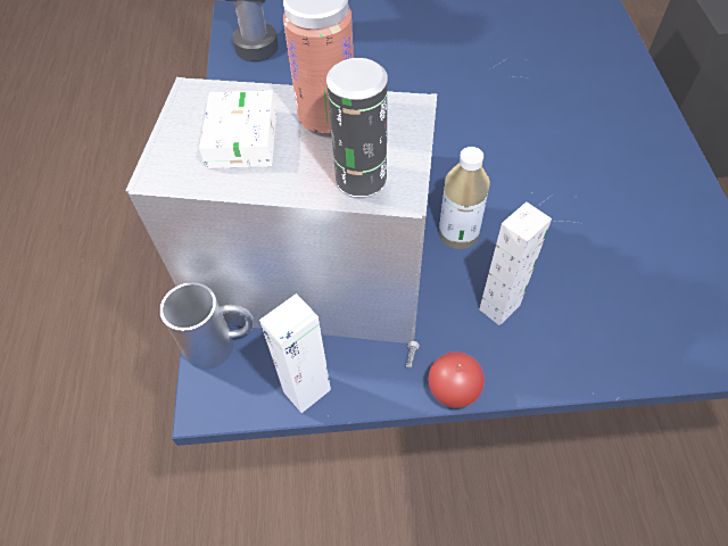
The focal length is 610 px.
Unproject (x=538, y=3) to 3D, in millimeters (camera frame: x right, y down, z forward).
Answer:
(359, -553, 1262)

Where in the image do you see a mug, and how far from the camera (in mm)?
(205, 337), 759 mm

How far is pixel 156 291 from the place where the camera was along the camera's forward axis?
64.12 inches

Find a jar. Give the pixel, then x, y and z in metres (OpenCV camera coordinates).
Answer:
[315,54], at (-0.046, -0.210, 0.589)

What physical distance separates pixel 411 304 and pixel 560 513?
802 millimetres

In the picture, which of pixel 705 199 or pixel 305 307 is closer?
pixel 305 307

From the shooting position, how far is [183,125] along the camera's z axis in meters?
0.693

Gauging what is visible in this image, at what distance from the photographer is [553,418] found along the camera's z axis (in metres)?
1.411

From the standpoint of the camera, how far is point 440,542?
1.270 m

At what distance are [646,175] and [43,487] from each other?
136.9cm

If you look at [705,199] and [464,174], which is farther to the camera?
[705,199]

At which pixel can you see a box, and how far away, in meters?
(513, 262), 0.730 meters

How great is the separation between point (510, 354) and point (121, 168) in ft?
4.845

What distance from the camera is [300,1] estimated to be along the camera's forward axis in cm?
57.1

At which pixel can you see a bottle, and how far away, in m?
[464,200], 0.832 m

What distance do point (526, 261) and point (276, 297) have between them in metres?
0.311

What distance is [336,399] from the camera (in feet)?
2.607

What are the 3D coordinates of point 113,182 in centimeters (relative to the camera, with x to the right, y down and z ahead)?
(-75.5, -27.2, 185.0)

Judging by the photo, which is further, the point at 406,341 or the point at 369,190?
the point at 406,341

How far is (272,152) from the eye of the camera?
0.661 m

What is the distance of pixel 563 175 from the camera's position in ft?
3.279
